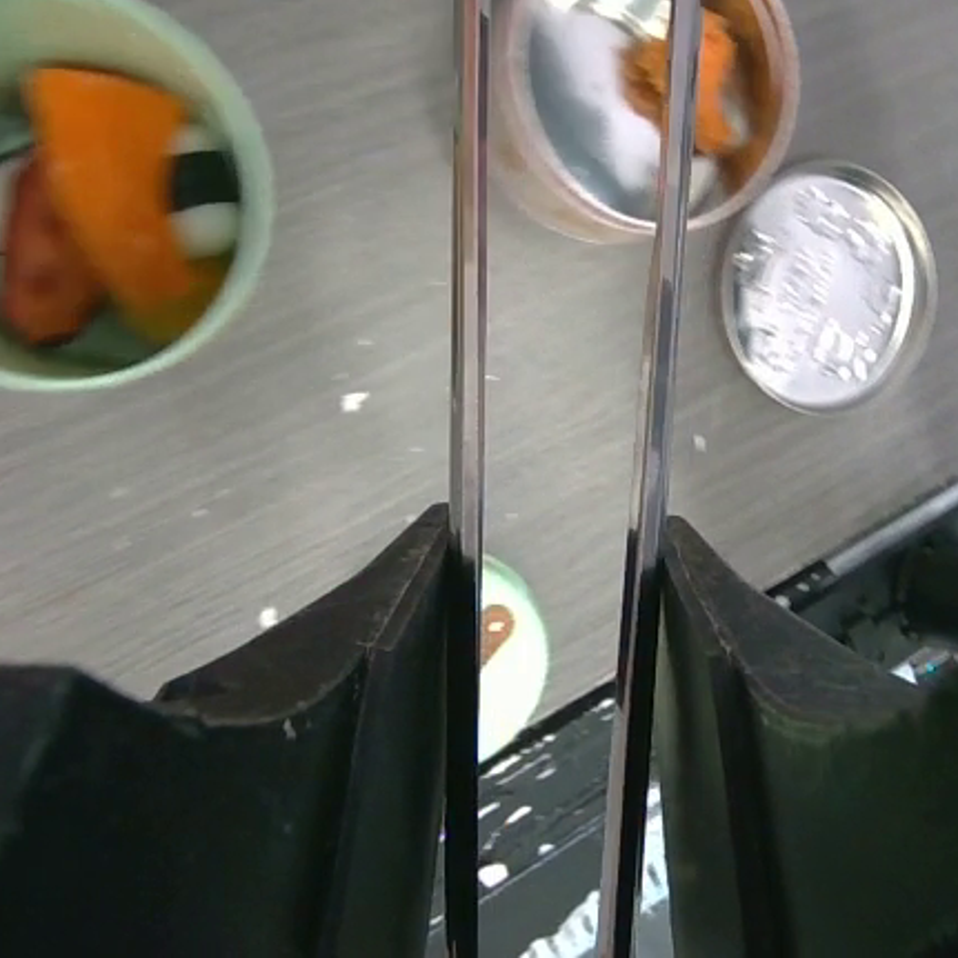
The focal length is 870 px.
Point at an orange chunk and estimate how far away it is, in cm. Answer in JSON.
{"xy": [105, 125], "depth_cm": 28.6}
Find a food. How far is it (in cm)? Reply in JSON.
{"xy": [643, 63], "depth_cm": 42.7}
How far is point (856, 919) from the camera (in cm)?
5.4
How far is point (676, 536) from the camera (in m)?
0.127
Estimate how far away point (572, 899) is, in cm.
46.9
